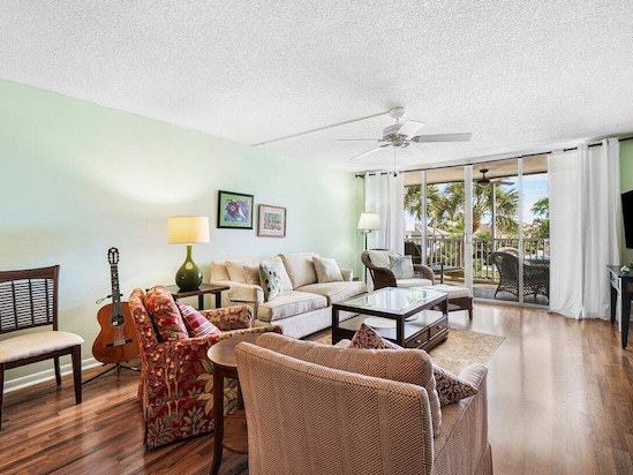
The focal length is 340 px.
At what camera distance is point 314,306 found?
12.3 ft

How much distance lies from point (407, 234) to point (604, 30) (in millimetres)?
4454

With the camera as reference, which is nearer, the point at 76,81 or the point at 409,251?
the point at 76,81

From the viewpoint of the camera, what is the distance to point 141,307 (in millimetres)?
1837

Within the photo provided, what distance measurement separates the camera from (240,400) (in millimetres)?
2016

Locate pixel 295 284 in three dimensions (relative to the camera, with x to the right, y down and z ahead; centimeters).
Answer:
(-27, 61, 444)

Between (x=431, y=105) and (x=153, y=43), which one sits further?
(x=431, y=105)

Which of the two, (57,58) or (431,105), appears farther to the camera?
(431,105)

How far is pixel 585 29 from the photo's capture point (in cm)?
199

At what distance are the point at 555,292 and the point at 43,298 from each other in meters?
5.68

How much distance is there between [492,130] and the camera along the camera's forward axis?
12.8 ft

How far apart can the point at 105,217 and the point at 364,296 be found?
8.68 feet

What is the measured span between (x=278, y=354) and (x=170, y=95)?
2.66m

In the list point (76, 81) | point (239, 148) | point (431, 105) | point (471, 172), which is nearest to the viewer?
point (76, 81)

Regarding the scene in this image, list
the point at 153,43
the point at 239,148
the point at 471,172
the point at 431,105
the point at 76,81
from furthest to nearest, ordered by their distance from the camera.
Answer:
the point at 471,172
the point at 239,148
the point at 431,105
the point at 76,81
the point at 153,43

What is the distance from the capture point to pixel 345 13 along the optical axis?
1.85m

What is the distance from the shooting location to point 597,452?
5.75ft

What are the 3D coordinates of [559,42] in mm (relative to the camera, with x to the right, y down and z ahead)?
(1497, -1201, 2118)

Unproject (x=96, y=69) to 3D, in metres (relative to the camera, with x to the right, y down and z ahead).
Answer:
(-1.57, -1.19, 2.44)

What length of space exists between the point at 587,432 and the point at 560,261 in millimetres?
3252

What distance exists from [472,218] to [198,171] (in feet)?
13.7

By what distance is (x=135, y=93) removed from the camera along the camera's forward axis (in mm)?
2855

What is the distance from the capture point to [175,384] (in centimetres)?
184
